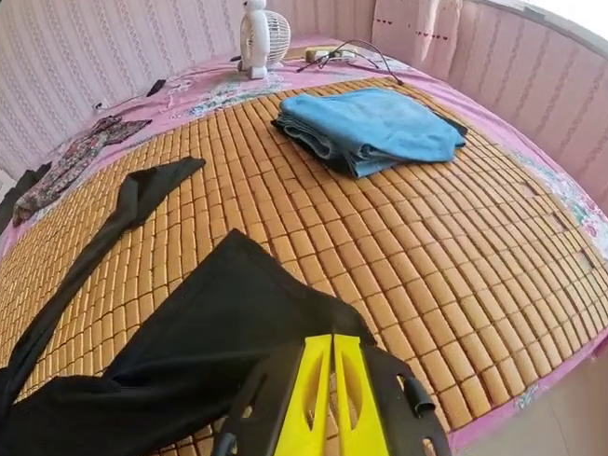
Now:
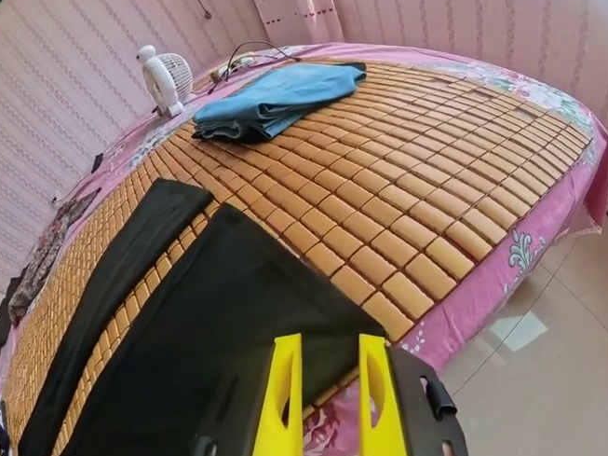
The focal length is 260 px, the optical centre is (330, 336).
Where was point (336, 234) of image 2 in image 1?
[394, 333]
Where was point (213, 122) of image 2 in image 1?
[303, 124]
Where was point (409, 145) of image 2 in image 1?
[482, 261]
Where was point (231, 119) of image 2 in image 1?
[324, 135]
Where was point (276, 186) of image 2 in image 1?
[351, 244]
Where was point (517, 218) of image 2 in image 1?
[537, 377]
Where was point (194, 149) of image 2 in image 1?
[269, 138]
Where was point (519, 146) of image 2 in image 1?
[568, 301]
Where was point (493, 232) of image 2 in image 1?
[516, 385]
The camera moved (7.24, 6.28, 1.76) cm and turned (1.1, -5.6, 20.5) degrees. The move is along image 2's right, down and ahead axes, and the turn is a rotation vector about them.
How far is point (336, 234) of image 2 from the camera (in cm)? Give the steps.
Match in image 1: (394, 333)
Lens distortion: small
With the camera's turn undone = (394, 333) rotated by (-1.1, 5.6, -20.5) degrees = (417, 310)
Disparity in x = 417 - 336 = 81 px
Pixels from centre = 417 - 330 = 87 px
Depth = (focal length · move right - pixels from centre · move ahead) / disparity = (260 · 7.24 - 87 · 1.76) / 81 = (1882.4 - 153.12) / 81 = 1729.28 / 81 = 21.3 cm
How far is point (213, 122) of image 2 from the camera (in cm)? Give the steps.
Match in image 1: (303, 124)
Lens distortion: too large to triangulate
Depth by eye ≈ 31.9 cm
